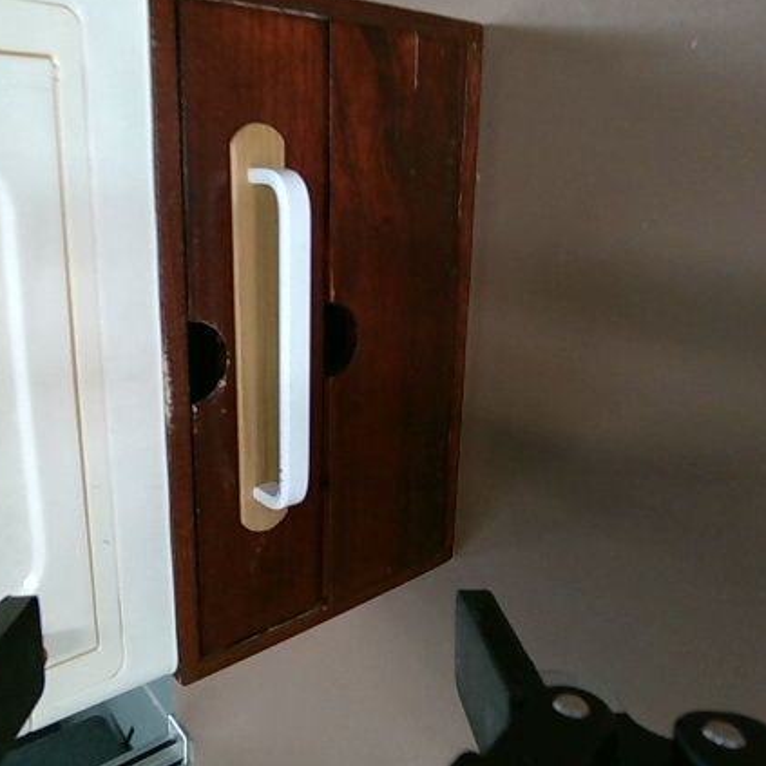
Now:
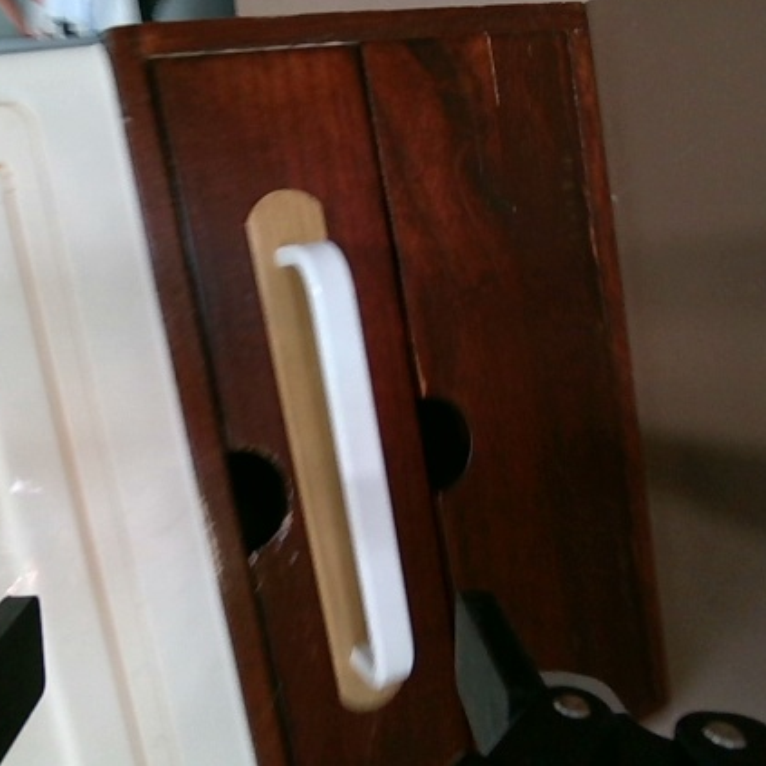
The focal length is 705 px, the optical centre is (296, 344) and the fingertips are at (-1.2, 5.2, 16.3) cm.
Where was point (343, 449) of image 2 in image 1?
[284, 329]
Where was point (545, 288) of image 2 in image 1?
[423, 236]
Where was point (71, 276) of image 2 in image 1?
[92, 161]
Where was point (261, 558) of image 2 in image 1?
[199, 410]
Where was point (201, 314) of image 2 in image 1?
[185, 210]
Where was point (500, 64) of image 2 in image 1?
[421, 58]
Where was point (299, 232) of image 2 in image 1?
[266, 159]
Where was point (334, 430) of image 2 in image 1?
[279, 319]
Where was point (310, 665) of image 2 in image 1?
[223, 494]
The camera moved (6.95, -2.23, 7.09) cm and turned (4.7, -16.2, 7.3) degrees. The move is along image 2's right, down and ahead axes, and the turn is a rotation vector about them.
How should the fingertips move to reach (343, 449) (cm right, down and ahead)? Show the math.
Same point in image 1: (284, 329)
Lens distortion: small
Corrected for the turn = (284, 329) rotated by (-4.7, 16.2, -7.3) degrees = (489, 376)
Parallax in x = 489 - 343 = 146 px
Pixels from centre = 489 - 296 = 193 px
Depth = (focal length × move right - pixels from centre × move ahead) / parallax = (705 × 6.95 - 193 × 7.09) / 146 = (4899.75 - 1368.37) / 146 = 3531.38 / 146 = 24.2 cm
Right of the camera = (x - centre x) × depth / focal length = (343 - 296) × 24.2 / 705 = 1.6 cm
Down from the camera = (y - centre y) × depth / focal length = (449 - 344) × 24.2 / 705 = 3.6 cm
Offset = (right, down, depth) - fingertips = (1.6, 3.6, 24.2) - (-1.2, 5.2, 16.3) = (2.8, -1.6, 7.9) cm
Is that point where the fingertips would close? no
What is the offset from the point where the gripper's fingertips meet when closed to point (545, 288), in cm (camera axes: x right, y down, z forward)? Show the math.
Same point in image 1: (423, 236)
Lens distortion: small
Corrected for the turn = (423, 236) rotated by (-4.7, 16.2, -7.3) degrees = (630, 257)
Parallax in x = 630 - 545 = 85 px
Pixels from centre = 630 - 296 = 334 px
Depth = (focal length × move right - pixels from centre × move ahead) / parallax = (705 × 6.95 - 334 × 7.09) / 85 = (4899.75 - 2368.06) / 85 = 2531.69 / 85 = 29.8 cm
Right of the camera = (x - centre x) × depth / focal length = (545 - 296) × 29.8 / 705 = 10.5 cm
Down from the camera = (y - centre y) × depth / focal length = (288 - 344) × 29.8 / 705 = -2.4 cm
Offset = (right, down, depth) - fingertips = (10.5, -2.4, 29.8) - (-1.2, 5.2, 16.3) = (11.7, -7.6, 13.5) cm
Is that point where the fingertips would close? no
